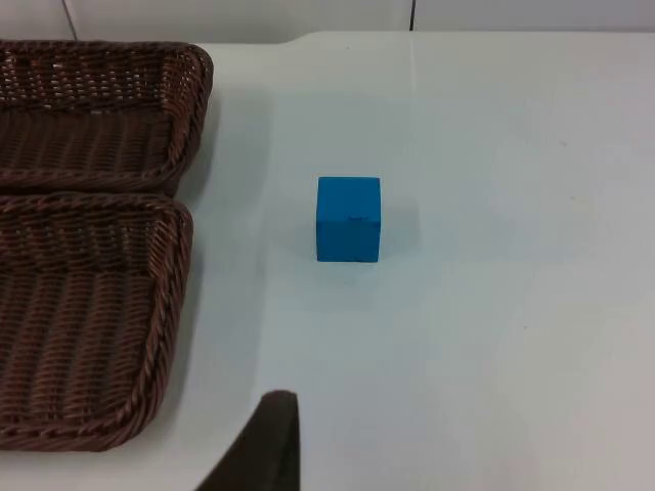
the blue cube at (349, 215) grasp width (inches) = 2
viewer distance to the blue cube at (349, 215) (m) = 0.47
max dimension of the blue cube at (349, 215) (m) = 0.07
